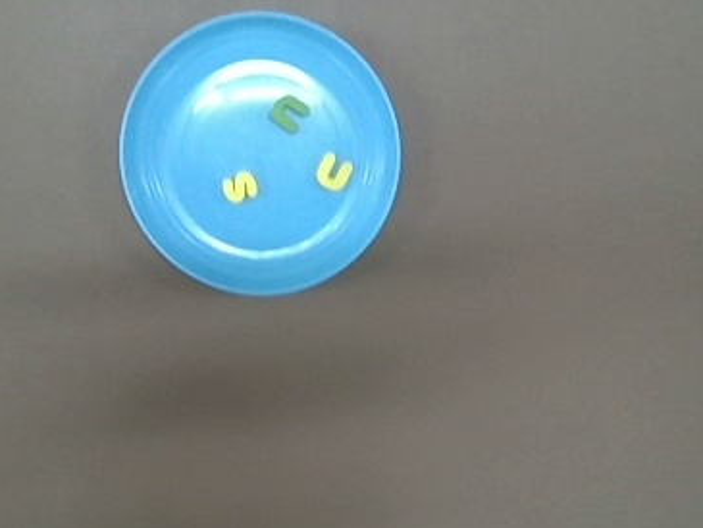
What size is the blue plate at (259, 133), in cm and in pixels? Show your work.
Real size ≈ 19.8 cm
Opposite edges: (260, 12), (260, 293)
Size in pixels = 293 − 12 = 281 px
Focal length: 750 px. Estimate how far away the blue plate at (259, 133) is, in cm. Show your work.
Depth = focal length × real size ÷ size in pixels = 750 × 19.8 ÷ 281 = 52.8 cm
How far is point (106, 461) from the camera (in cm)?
59.2
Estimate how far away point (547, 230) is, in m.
0.581
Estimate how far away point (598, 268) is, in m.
0.591
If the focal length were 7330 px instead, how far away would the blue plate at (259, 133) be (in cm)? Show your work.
Depth = focal length × real size ÷ size in pixels = 7330 × 19.8 ÷ 281 = 516.5 cm
